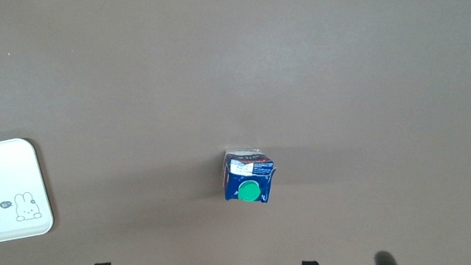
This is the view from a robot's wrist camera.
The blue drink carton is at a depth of 48 cm.
